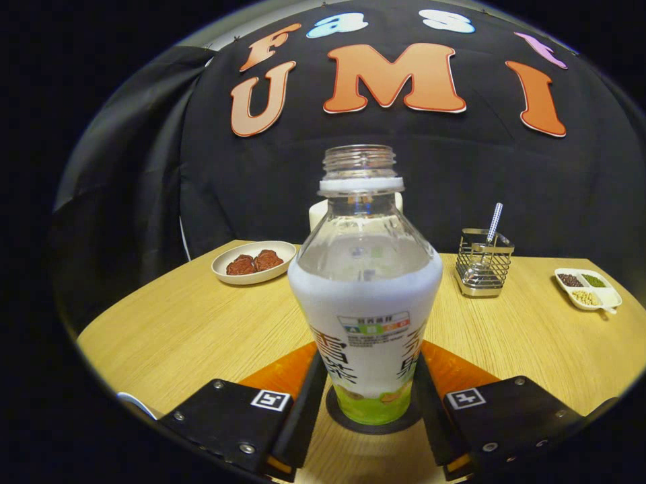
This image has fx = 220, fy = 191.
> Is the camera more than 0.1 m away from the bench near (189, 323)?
Yes.
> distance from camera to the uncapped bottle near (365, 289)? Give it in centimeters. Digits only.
6.1
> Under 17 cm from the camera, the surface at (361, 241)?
Yes.
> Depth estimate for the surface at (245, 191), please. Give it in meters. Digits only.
0.668
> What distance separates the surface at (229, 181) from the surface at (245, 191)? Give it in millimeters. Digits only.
90
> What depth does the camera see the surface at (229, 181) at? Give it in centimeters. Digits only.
68.4
